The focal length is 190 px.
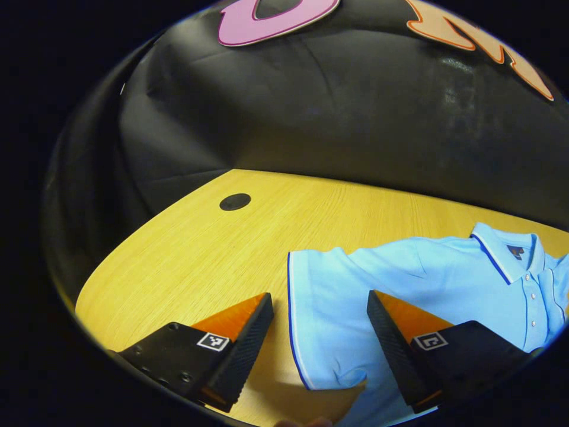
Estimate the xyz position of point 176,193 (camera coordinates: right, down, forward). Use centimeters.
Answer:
(-29.8, -6.0, 45.3)

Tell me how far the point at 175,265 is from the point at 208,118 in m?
0.316

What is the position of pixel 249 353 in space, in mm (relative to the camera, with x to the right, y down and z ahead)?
(-26, 92, 81)

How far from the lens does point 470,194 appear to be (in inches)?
7.69

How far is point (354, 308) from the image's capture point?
0.123 m

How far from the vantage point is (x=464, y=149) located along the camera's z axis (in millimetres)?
163

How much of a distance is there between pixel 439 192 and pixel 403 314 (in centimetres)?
25.3

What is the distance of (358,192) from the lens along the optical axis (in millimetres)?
260

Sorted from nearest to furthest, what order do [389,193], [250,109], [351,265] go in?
[351,265]
[389,193]
[250,109]

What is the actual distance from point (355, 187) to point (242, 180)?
20.3 cm

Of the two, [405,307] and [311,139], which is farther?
[311,139]

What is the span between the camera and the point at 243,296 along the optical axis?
0.467ft

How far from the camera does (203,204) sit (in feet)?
0.943

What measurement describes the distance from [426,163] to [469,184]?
0.092 meters

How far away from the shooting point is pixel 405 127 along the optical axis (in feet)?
0.642

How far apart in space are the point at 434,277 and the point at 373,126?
0.757 feet

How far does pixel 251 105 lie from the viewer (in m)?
0.272

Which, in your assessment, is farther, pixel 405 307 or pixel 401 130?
pixel 401 130

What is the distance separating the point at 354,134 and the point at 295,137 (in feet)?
0.313

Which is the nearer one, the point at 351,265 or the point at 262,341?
the point at 262,341

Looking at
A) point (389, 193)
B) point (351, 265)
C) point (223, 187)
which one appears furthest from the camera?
point (223, 187)

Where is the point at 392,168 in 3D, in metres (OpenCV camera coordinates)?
(0.161, -0.079, 0.246)

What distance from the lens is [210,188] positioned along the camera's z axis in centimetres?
33.8
